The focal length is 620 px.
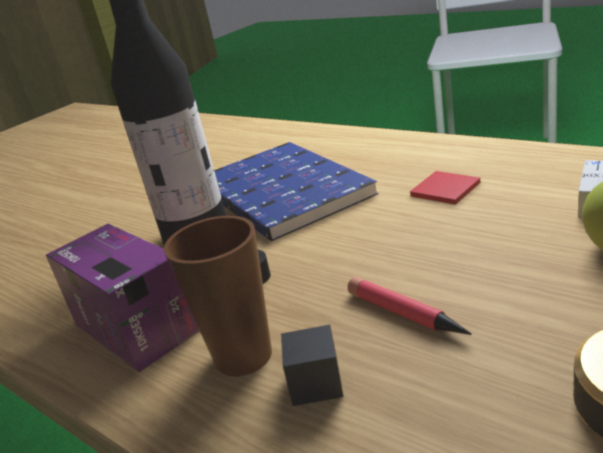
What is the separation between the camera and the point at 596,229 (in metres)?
0.503

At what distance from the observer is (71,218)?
2.666 feet

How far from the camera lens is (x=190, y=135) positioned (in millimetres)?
622

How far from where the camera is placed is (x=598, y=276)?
1.651 ft

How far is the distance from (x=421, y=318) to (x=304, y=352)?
10.6cm

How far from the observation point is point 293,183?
740 millimetres

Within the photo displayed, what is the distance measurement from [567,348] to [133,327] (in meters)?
0.324

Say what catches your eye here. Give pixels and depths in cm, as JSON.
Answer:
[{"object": "box", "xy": [123, 294], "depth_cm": 47.6}, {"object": "book", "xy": [289, 189], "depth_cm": 72.7}, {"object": "cube", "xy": [310, 365], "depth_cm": 42.2}, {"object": "cup", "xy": [224, 291], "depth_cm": 43.2}]

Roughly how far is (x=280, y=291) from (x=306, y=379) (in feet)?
0.499

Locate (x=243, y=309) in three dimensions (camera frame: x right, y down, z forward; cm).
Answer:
(-4.2, 6.0, 44.7)

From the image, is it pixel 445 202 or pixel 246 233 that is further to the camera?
pixel 445 202

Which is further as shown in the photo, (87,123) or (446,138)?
(87,123)

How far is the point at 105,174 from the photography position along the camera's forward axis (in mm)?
939

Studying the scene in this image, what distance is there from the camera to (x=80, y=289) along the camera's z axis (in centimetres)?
51.6

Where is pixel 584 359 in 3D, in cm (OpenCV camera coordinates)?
(17.3, 8.1, 37.8)

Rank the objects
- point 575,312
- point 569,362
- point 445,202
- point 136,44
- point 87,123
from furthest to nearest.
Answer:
point 87,123, point 445,202, point 136,44, point 575,312, point 569,362

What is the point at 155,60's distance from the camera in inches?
23.03

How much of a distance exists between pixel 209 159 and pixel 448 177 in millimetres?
268
